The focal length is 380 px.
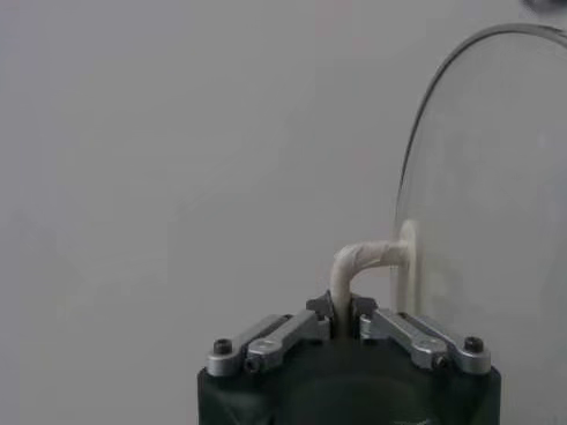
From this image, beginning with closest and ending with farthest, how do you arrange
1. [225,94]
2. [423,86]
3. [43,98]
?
[423,86], [225,94], [43,98]

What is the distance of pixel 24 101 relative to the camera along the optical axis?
0.610 m

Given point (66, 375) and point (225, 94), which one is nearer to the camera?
point (225, 94)

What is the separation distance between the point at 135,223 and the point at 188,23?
0.302 metres

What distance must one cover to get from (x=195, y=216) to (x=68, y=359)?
31.4 cm

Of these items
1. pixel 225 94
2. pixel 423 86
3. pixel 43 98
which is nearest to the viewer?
pixel 423 86

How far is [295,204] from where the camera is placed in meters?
0.549

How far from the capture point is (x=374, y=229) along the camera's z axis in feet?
1.743

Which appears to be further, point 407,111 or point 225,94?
point 225,94

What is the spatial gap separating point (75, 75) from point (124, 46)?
86mm

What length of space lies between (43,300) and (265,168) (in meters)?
0.413

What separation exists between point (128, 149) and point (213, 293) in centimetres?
24.8

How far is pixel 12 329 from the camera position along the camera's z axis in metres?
0.641

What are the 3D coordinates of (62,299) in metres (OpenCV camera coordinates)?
(-0.343, 0.136, 0.622)

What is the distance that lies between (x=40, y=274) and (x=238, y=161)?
364 millimetres

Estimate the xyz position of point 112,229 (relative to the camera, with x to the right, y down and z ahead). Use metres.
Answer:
(-0.257, 0.025, 0.598)

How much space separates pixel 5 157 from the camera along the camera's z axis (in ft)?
2.052

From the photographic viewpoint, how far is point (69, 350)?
627 mm

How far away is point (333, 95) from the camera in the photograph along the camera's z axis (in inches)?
20.97

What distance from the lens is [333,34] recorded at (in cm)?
52.8

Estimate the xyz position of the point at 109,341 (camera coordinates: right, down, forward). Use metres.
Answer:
(-0.269, 0.200, 0.611)

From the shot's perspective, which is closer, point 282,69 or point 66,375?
point 282,69

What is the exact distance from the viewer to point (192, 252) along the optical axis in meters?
0.579
